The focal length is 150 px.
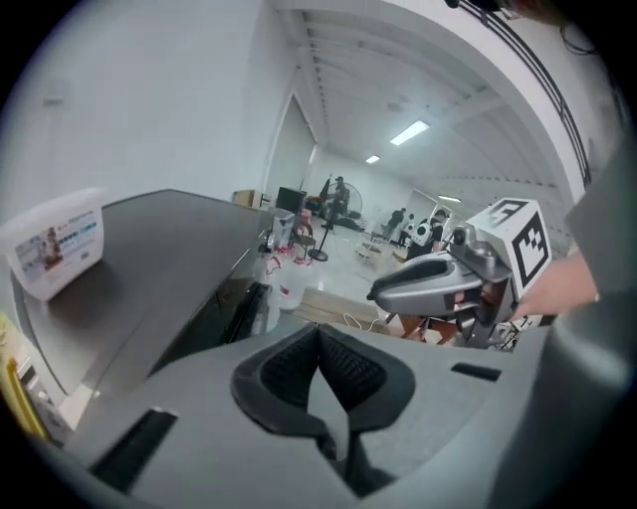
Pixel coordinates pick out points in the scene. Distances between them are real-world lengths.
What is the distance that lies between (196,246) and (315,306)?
57.15 inches

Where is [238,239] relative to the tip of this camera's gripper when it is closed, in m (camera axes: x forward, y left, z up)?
(0.196, 0.174, 0.078)

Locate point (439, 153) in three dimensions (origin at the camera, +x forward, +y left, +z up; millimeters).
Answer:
(2398, -2756, 2150)

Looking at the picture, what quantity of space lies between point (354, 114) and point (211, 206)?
11.791ft

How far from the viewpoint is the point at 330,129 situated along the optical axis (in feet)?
11.992

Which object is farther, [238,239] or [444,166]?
[444,166]

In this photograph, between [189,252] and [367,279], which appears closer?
[189,252]

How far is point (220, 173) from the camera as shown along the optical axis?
107.5 cm

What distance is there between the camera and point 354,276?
272.1 cm

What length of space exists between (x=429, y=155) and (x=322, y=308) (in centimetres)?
413.8

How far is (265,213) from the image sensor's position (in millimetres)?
509

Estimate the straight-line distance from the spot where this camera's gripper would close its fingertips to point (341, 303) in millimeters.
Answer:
1757

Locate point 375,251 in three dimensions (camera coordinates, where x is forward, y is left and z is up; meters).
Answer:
(3.238, -1.370, -0.015)

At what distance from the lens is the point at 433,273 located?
0.502 feet

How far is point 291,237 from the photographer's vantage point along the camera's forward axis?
234.2cm

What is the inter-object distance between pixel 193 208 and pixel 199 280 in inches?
13.13

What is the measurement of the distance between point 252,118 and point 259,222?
1.416 meters

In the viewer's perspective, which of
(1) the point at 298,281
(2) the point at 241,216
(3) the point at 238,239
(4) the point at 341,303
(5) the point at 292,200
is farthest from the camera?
(5) the point at 292,200

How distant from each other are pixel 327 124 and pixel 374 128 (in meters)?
1.360

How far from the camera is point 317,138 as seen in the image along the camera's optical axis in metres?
4.256

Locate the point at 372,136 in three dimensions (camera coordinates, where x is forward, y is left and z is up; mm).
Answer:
(3177, -1490, 2938)

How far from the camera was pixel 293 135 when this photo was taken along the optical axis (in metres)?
2.620

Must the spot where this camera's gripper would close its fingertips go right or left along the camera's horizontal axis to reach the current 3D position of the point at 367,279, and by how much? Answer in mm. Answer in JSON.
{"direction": "right", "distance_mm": 1001}

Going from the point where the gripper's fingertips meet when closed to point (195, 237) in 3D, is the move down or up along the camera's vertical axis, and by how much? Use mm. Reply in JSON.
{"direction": "up", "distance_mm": 81}

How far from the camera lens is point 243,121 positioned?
100.6 cm

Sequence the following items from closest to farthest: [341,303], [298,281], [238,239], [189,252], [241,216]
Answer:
[189,252], [238,239], [241,216], [298,281], [341,303]

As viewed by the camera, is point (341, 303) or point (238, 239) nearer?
point (238, 239)
